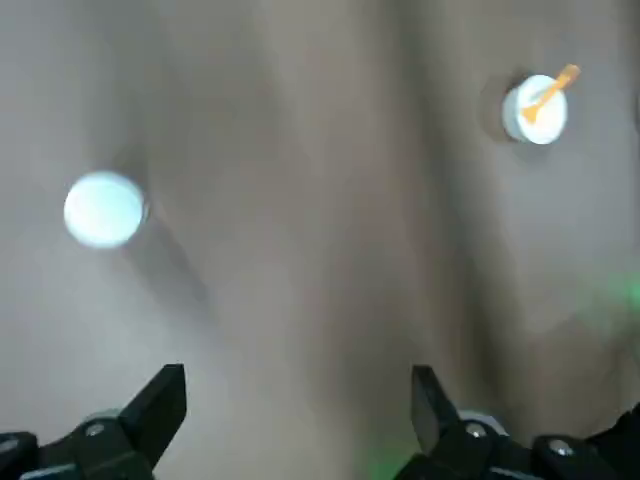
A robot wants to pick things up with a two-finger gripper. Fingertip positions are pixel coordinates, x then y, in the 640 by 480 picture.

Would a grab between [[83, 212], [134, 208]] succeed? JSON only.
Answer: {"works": false, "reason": "too_narrow"}

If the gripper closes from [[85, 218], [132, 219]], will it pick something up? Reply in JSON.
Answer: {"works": false, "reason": "too_narrow"}

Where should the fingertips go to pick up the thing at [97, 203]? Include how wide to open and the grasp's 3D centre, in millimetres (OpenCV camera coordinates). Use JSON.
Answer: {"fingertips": [[102, 165], [116, 254]], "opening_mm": 81, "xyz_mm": [-195, -32, 354]}

